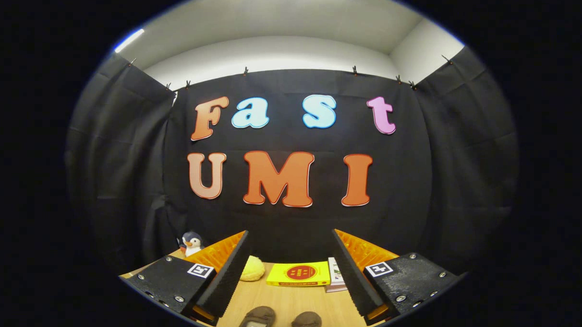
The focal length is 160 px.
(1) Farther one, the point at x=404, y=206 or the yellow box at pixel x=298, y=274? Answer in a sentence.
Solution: Of the point at x=404, y=206 and the yellow box at pixel x=298, y=274, the one farther from the camera is the point at x=404, y=206.
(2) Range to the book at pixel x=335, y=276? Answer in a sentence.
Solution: From the look of it, the book at pixel x=335, y=276 is 46.2 centimetres from the camera.
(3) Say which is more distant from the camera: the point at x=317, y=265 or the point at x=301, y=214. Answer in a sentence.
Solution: Seen from the camera, of the point at x=317, y=265 and the point at x=301, y=214 the further one is the point at x=301, y=214.
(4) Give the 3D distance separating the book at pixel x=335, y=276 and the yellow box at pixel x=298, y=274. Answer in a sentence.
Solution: Taking depth into account, the book at pixel x=335, y=276 and the yellow box at pixel x=298, y=274 are 16.0 centimetres apart.
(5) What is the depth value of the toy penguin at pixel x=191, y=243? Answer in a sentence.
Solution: The camera's distance to the toy penguin at pixel x=191, y=243 comes out to 54.0 centimetres.
